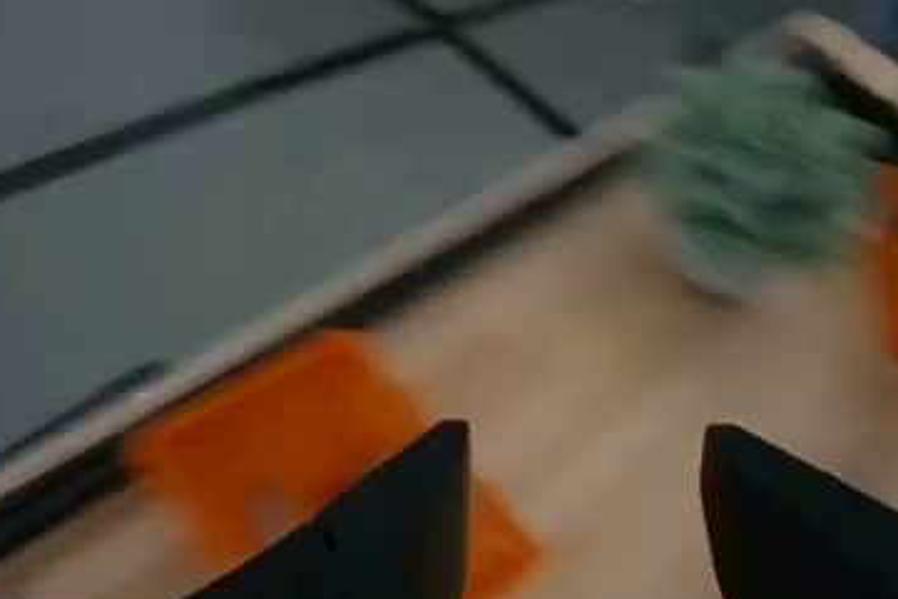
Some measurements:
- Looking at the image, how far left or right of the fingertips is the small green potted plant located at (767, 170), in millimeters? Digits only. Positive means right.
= +128
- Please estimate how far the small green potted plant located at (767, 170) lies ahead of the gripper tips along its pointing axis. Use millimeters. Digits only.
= 376
